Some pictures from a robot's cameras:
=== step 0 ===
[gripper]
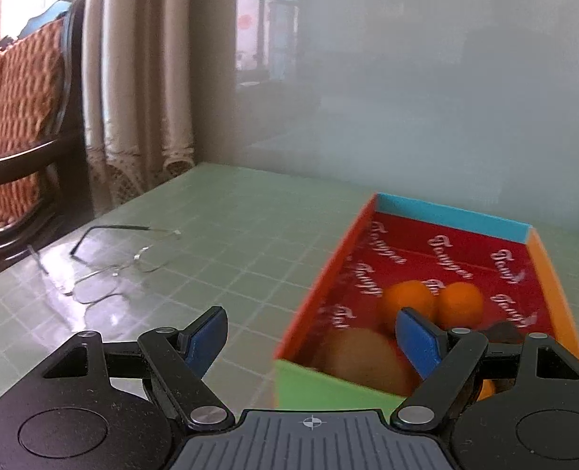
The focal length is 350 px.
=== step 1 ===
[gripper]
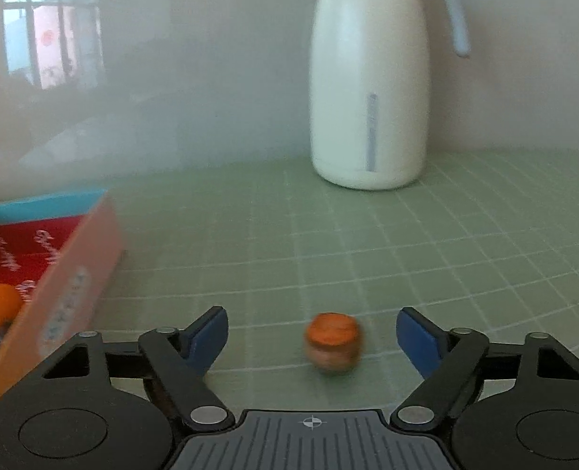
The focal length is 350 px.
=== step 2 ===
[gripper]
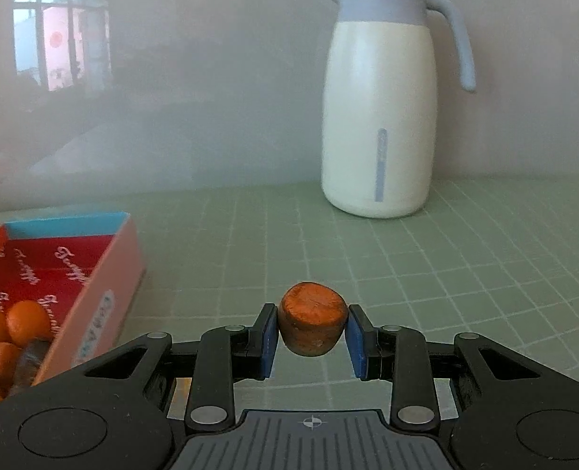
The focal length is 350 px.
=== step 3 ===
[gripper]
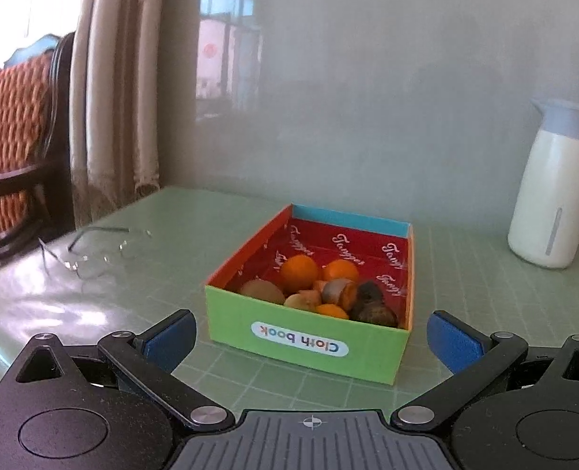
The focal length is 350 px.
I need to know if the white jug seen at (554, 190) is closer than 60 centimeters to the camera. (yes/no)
Yes
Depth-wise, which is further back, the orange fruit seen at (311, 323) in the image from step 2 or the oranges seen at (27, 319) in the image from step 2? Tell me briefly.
the oranges
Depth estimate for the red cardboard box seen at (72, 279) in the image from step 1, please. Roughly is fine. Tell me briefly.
Around 20 centimeters.
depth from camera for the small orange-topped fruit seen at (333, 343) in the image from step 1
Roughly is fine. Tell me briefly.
17 centimeters or so.
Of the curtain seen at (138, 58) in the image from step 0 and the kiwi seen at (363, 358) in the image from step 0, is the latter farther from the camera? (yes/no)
No
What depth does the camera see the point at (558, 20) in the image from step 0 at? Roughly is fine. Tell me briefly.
Estimated at 32 centimeters.
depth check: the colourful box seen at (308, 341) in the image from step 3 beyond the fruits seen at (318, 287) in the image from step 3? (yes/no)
No
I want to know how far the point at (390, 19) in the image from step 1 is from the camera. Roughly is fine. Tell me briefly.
The point at (390, 19) in the image from step 1 sits about 28 centimeters away.
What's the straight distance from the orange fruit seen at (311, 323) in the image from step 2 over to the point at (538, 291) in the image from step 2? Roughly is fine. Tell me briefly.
Around 25 centimeters.
